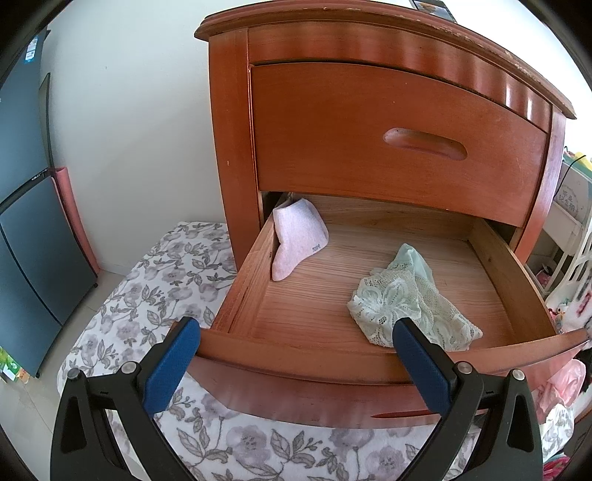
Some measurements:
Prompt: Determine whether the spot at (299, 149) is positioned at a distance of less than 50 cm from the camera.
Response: yes

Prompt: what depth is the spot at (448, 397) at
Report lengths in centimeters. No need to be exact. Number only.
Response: 5

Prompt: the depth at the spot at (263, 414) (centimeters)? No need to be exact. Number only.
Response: 17

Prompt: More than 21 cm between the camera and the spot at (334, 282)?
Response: yes

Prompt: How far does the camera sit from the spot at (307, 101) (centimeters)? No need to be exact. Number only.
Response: 19

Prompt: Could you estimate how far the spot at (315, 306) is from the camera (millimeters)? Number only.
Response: 249

